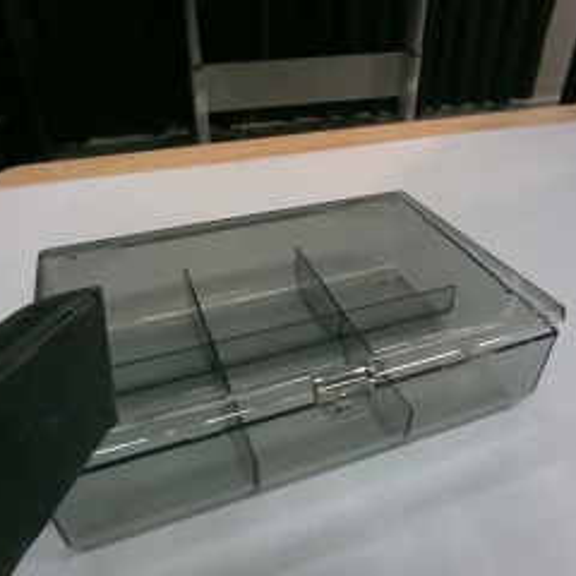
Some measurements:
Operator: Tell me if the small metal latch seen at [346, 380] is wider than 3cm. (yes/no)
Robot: no
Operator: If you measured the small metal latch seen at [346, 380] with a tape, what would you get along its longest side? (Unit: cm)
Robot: 2.2cm
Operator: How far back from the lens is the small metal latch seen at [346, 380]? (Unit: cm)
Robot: 17.2cm
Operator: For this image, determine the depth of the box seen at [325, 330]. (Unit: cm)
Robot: 24.2cm
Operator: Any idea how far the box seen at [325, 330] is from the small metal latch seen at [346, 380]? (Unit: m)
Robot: 0.071m
